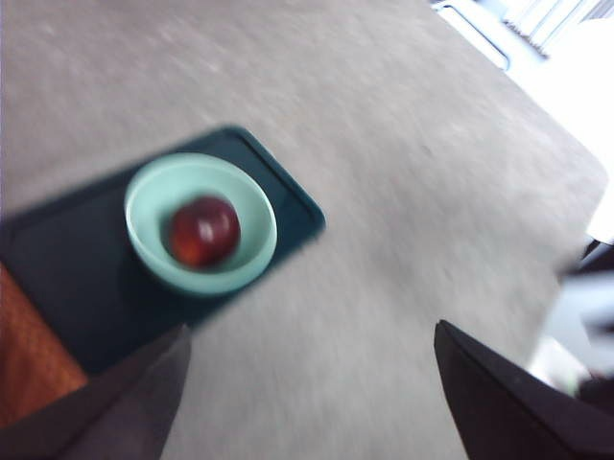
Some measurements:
Which way should the wrist camera pan, right or left, to bring the dark tray @ column 67, row 251 to the middle of the image?
left
When adding a border on one side to centre the teal bowl @ column 176, row 177, which side is left without a border, right or left?
right
